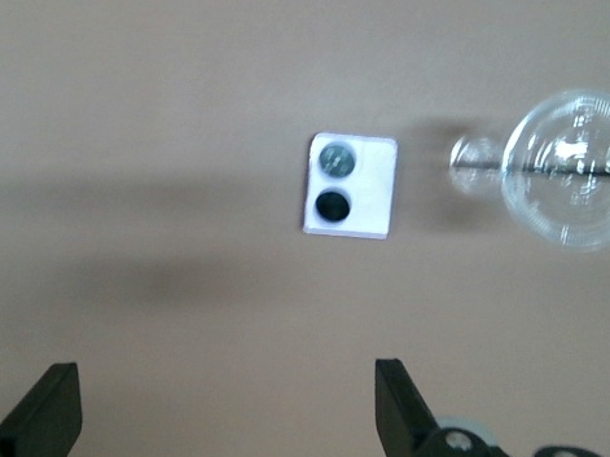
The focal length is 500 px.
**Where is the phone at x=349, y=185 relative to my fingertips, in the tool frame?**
9.2 centimetres right, then 2.7 centimetres up, then 28.7 centimetres forward

